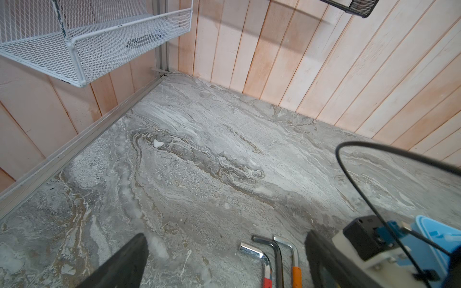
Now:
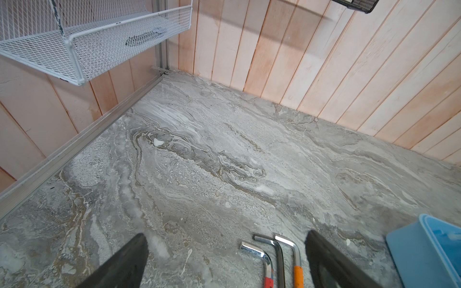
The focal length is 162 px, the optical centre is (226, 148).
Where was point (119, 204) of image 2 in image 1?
[118, 205]
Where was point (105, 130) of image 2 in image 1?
[105, 131]
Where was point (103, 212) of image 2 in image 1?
[103, 212]
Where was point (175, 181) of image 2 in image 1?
[174, 182]
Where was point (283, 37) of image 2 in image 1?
[282, 39]
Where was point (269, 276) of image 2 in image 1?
[267, 277]
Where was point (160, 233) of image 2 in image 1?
[160, 233]
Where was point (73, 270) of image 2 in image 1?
[73, 270]
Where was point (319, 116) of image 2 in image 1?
[318, 118]
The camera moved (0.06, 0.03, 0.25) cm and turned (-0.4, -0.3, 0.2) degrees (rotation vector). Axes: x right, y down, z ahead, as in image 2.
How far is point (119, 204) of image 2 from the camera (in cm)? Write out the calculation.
Same point in image 1: (118, 205)
Lens distortion: small
With the camera's turn undone = (118, 205) rotated by (0.4, 0.3, -0.2) degrees = (120, 204)
Disparity in x = 120 − 119 = 1 px, too small to triangulate
Depth ≈ 23.9 cm
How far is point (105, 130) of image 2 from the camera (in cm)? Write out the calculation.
Same point in image 1: (105, 131)
Lens distortion: small
With the camera's turn undone = (105, 131) rotated by (0.4, 0.3, -0.2) degrees = (106, 130)
Disparity in x = 106 − 105 = 1 px, too small to triangulate
Depth ≈ 32.1 cm
